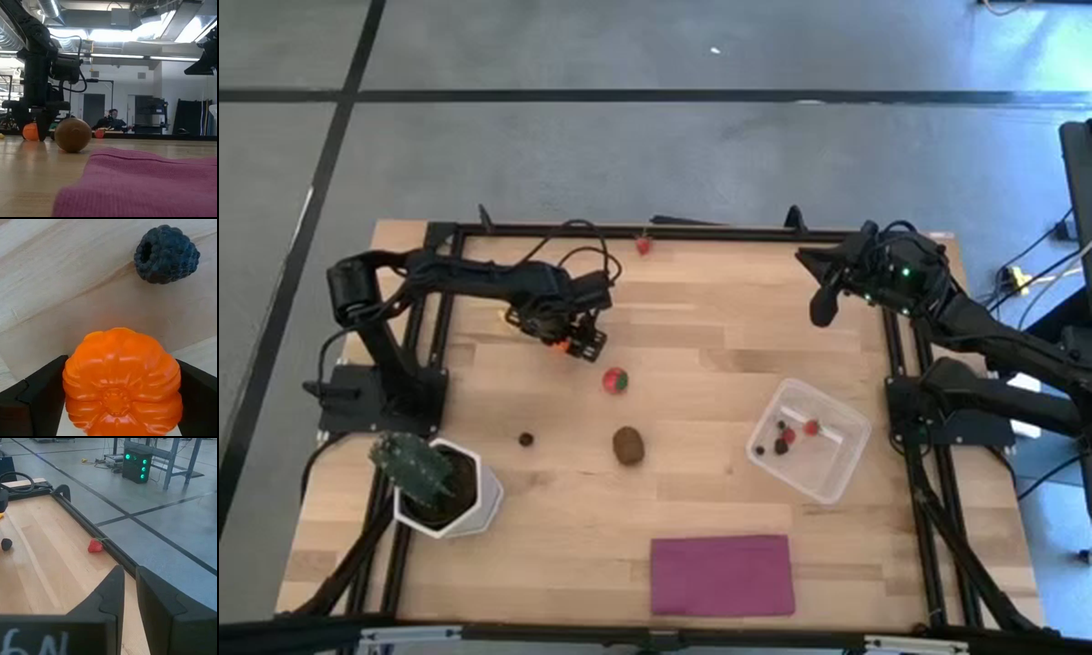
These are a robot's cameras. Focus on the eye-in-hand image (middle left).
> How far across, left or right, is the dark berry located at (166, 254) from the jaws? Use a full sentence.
The left/right gap between the gripper fingers and the dark berry located at (166, 254) measures 0.018 m right.
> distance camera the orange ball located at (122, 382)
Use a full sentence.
Measured from the camera, the orange ball located at (122, 382) is 0.074 m away.
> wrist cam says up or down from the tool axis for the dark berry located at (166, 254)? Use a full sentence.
In my own camera frame, to point at the dark berry located at (166, 254) I have to go up.
